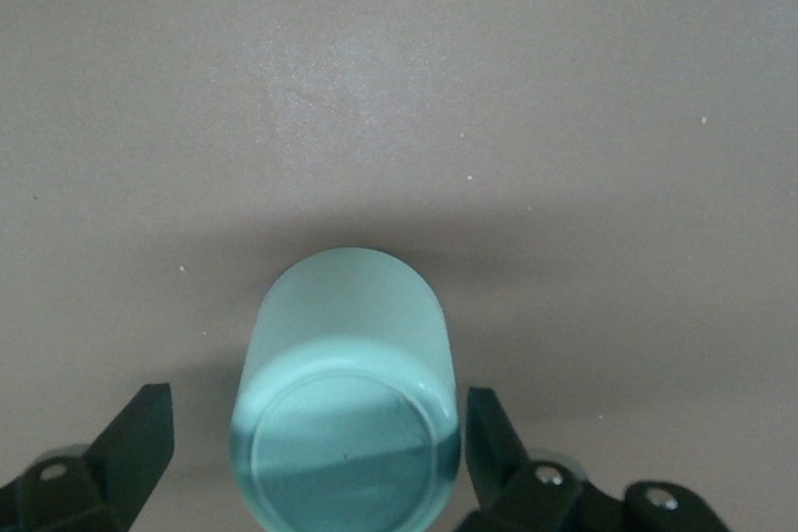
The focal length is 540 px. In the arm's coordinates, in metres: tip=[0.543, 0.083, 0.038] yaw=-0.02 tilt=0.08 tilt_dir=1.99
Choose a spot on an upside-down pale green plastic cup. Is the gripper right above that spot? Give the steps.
Upside-down pale green plastic cup: at (344, 409)
Where the gripper would land: (324, 404)
Offset right in the image ≈ 0.009 m
Offset up in the image ≈ 0.016 m
Image right, in the arm's axes = (cos(yaw), sin(yaw)) = (cos(-0.02), sin(-0.02)) = (1.000, -0.020)
Image up, in the arm's axes = (-sin(yaw), cos(yaw)) = (0.020, 1.000)
Move = offset right × image right + offset up × image up = 0.009 × (1.000, -0.020) + 0.016 × (0.020, 1.000) = (0.009, 0.016) m
New position = tip + move = (0.543, 0.083) + (0.009, 0.016) = (0.552, 0.099) m
Length of the move = √(0.009² + 0.016²) = 0.018 m
Lined up (within 0.02 m)? 0.018 < 0.02, so yes
